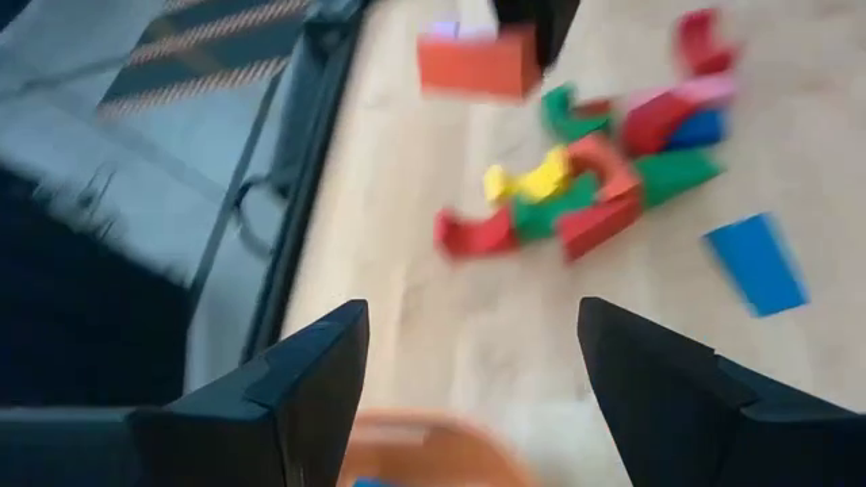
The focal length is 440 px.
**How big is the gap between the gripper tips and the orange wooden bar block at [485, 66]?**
15.0 cm

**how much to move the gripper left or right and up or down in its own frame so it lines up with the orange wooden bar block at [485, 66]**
right: 1.3 cm, up: 6.6 cm

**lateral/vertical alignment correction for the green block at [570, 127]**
right: 9.6 cm, up: 2.6 cm

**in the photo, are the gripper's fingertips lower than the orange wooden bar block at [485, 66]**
yes

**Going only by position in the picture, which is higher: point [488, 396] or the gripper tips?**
the gripper tips

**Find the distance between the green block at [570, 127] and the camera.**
35.0 cm

